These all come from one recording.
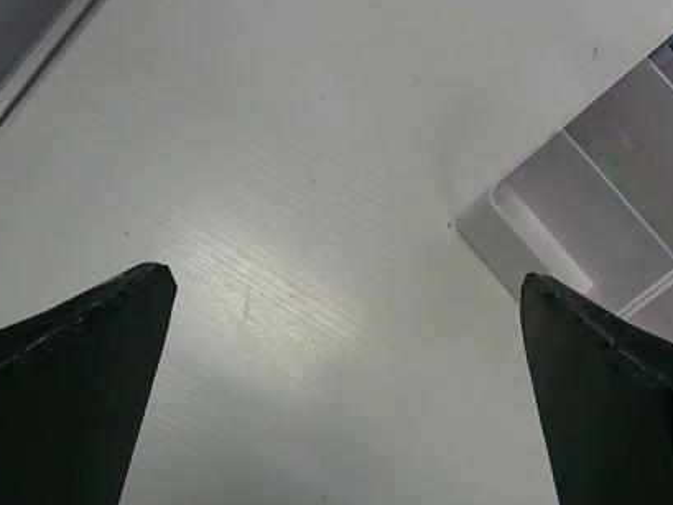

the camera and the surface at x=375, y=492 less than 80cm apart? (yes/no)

Yes

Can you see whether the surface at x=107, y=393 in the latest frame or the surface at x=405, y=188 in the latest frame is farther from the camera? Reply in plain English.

The surface at x=405, y=188 in the latest frame is further away.

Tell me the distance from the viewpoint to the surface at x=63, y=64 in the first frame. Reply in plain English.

It's 39.9cm away.

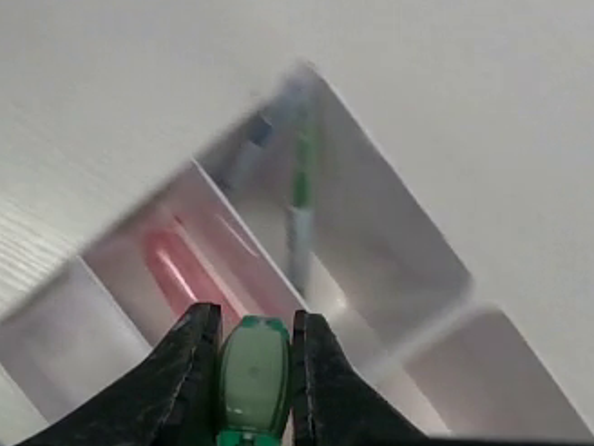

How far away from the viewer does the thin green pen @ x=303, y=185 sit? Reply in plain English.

The depth is 27.0cm.

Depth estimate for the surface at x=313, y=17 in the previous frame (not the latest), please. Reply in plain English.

The surface at x=313, y=17 in the previous frame (not the latest) sits about 42.0cm away.

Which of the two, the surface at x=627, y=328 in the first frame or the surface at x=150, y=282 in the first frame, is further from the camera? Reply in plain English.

The surface at x=150, y=282 in the first frame.

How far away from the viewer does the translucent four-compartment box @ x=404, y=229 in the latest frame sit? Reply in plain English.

25.4cm, roughly.

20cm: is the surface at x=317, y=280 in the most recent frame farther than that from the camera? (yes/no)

Yes

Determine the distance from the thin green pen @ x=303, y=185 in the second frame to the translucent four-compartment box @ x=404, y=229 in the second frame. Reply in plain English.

Somewhere around 4.2cm.

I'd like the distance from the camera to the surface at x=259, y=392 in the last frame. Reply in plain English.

I'd say 9.7cm.

